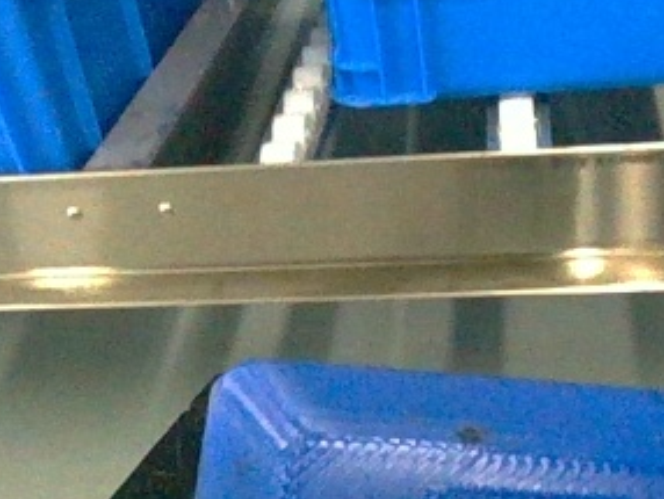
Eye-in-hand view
- I'd like the distance from the camera to the spot at column 219, row 142. I need it in inches. Digits only.
= 25.3
- Using depth, how far is the spot at column 507, row 481 from the spot at column 103, row 193 in inches? Digits only.
= 20.2
- Would you say the spot at column 100, row 47 lies more than 53 inches from where the camera is?
= No
- Determine whether the spot at column 646, row 407 or the spot at column 103, row 193 is closer to the camera.
= spot at column 646, row 407
- farther from camera: the spot at column 507, row 481 than the spot at column 191, row 244?
= No
- I'd like to know the distance between the spot at column 646, row 407 and the spot at column 100, row 47. I need it in inches. Digits only.
= 22.6
- Can you measure the spot at column 370, row 277 to the spot at column 219, row 142 in inches? Digits only.
= 6.2
